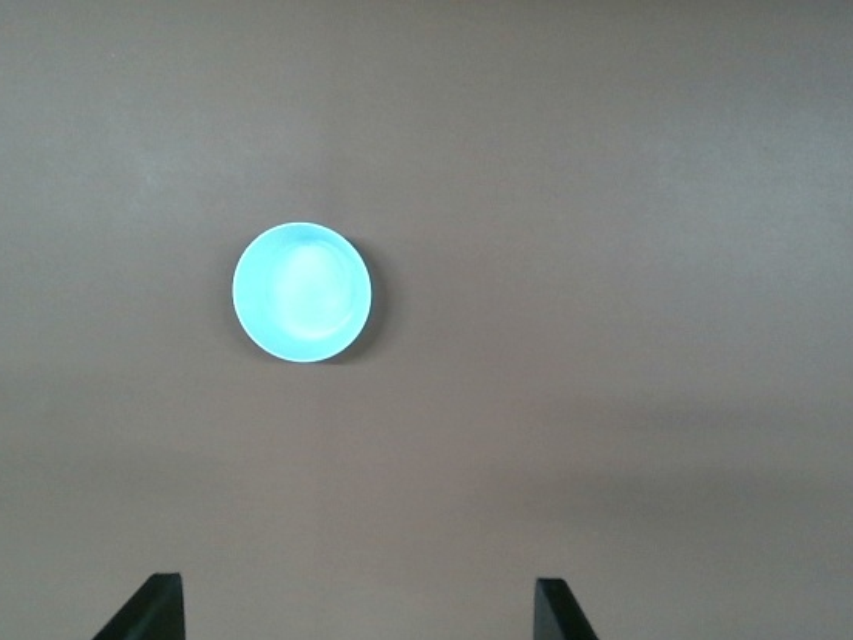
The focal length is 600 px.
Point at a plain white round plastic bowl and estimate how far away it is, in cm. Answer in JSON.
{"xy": [302, 289], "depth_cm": 55.4}
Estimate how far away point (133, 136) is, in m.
0.539
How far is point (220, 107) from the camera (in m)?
0.531
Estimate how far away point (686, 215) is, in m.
0.534
